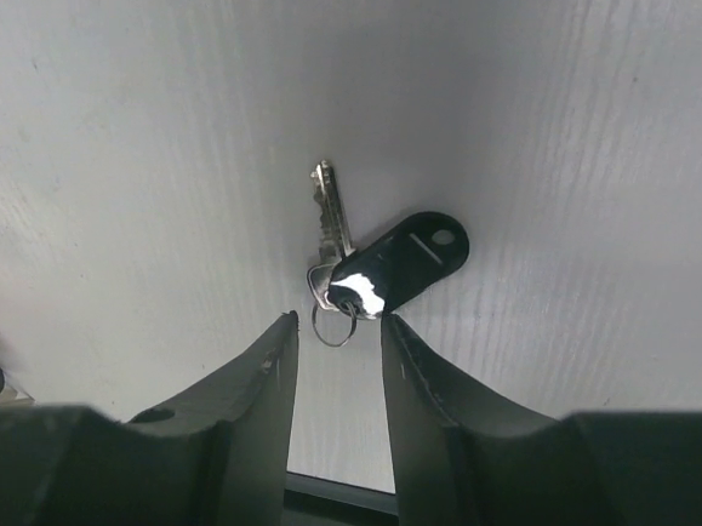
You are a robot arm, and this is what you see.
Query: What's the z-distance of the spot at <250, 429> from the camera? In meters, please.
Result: Somewhere near 0.069 m.
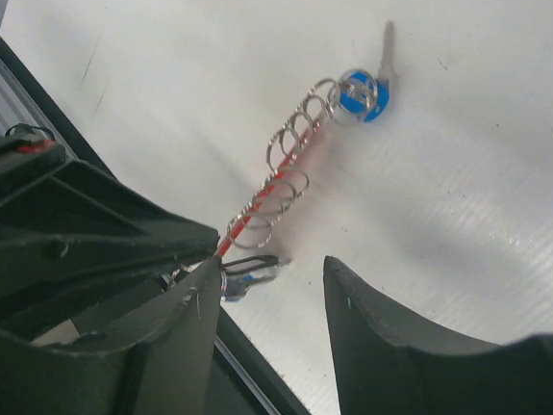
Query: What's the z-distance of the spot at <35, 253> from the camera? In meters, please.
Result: Somewhere near 0.126 m.
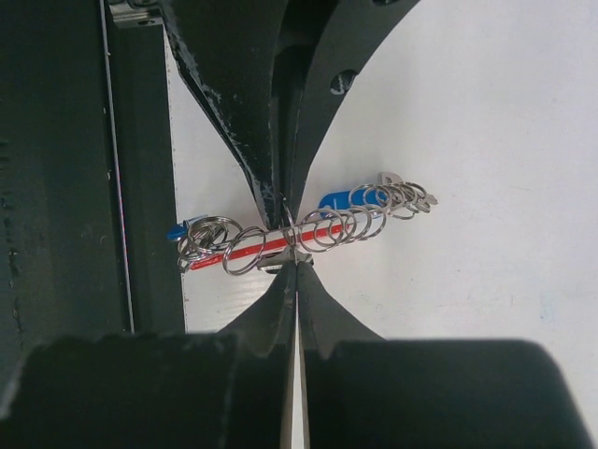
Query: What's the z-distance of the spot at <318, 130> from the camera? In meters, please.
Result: Somewhere near 0.118 m.
